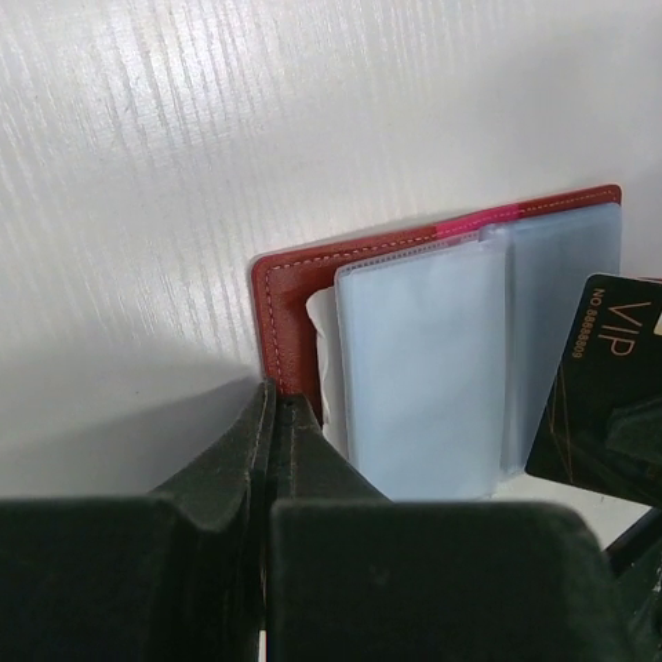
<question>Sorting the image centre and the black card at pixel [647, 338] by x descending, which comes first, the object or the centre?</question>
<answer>the object</answer>
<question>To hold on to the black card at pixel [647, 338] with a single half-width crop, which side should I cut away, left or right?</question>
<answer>left</answer>
